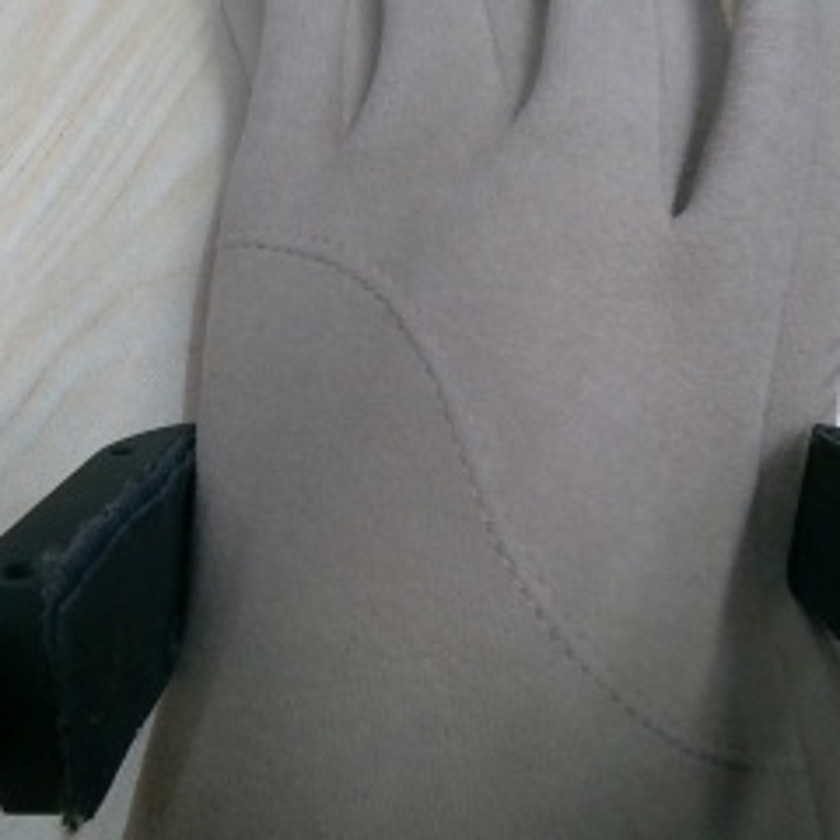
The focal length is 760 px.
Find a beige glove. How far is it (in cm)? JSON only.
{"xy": [509, 656], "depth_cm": 8.4}
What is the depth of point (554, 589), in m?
0.087
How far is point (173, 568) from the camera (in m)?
0.085
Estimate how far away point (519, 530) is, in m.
0.088
